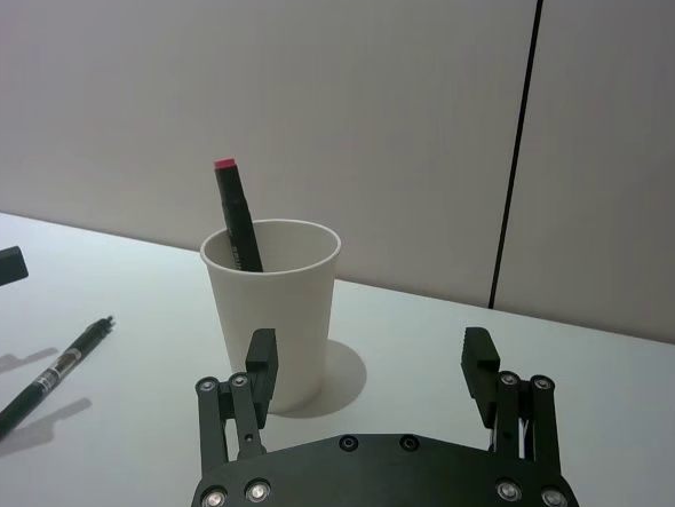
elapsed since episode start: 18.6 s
**Question:** Give me the direct distance from point column 160, row 2 to the red cap at column 235, row 212. Roughly is fine. Spell it out.
**Answer:** twenty-eight centimetres

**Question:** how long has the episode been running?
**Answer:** It has been running for 18.6 s.

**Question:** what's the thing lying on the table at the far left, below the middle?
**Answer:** a dark pen

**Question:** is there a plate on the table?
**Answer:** no, no plate in view

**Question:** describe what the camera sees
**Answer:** A black two-finger gripper faces a white cup with a red-tipped dark marker in it, on a white table with a dark pen lying to the left.

